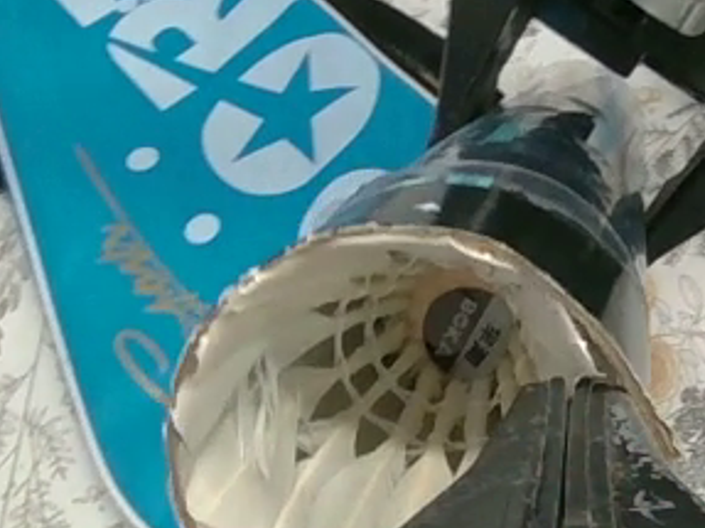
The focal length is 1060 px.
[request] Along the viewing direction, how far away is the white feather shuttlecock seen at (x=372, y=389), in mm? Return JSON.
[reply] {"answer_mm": 179}
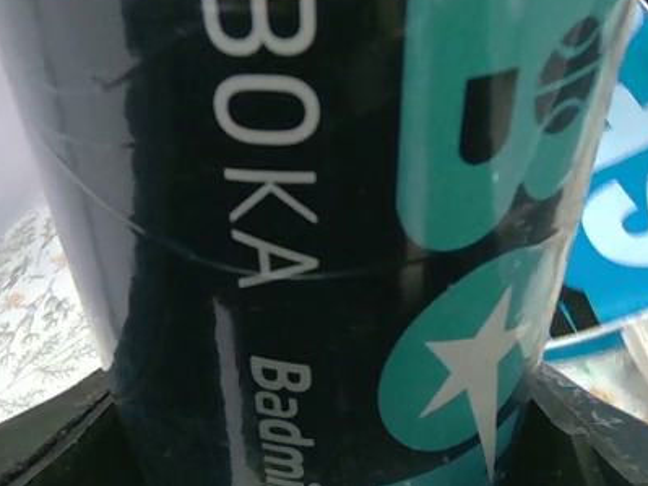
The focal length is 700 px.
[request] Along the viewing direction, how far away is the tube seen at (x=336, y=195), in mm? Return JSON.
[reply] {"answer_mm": 66}
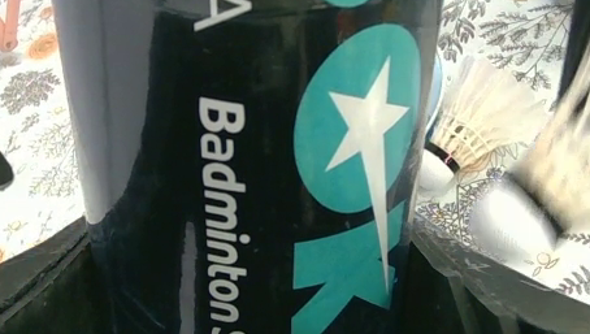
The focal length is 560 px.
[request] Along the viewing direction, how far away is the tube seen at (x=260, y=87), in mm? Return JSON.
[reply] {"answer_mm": 72}
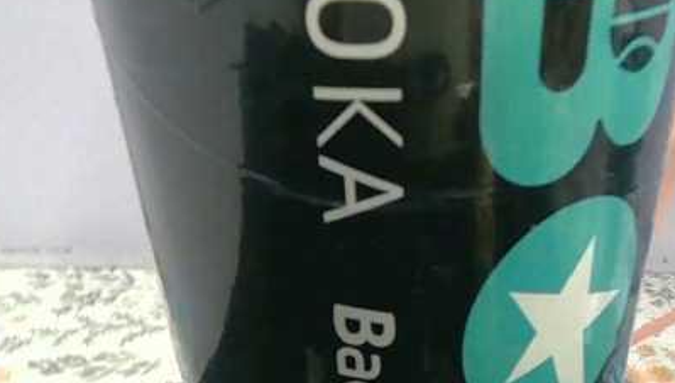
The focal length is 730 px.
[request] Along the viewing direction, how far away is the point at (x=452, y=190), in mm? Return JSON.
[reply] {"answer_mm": 67}
